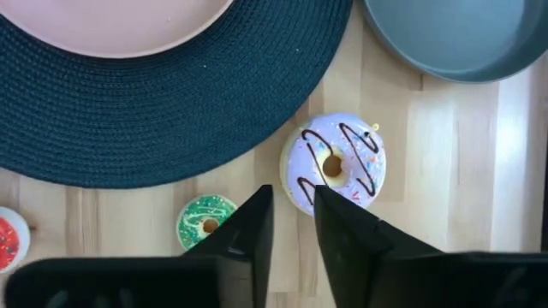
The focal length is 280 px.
Query: To crop this photo so the tiny green donut at [206, 223] is cut out but the white-pink sprinkled donut at [334, 165] stays in, which side should be trimmed: left or right?
Options: left | right
Result: left
Query: Sweeping the white-pink sprinkled donut at [334, 165] farther from the tiny green donut at [206, 223]: fingers go on which side of the white-pink sprinkled donut at [334, 165], right or left, in the camera view?
Options: left | right
Result: left
Query: Viewed upside down, would the tiny green donut at [206, 223] look higher in the photo than the white-pink sprinkled donut at [334, 165]?
Options: yes | no
Result: yes
